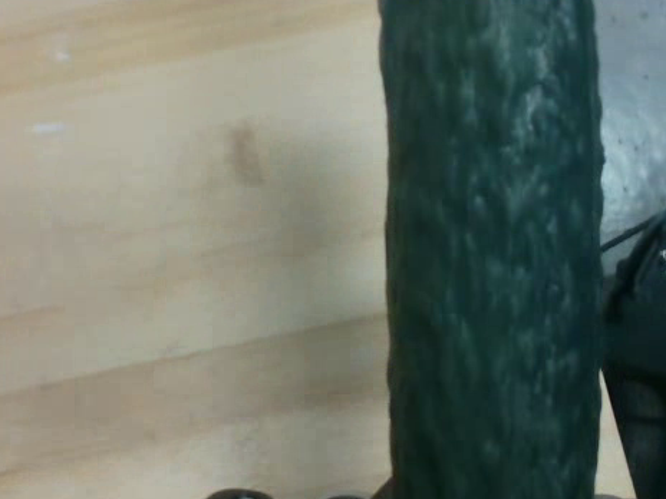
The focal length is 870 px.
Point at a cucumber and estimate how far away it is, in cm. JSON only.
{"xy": [487, 60], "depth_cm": 11.7}
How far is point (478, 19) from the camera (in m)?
0.117
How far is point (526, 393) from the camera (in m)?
0.120
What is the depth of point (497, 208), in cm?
11.8
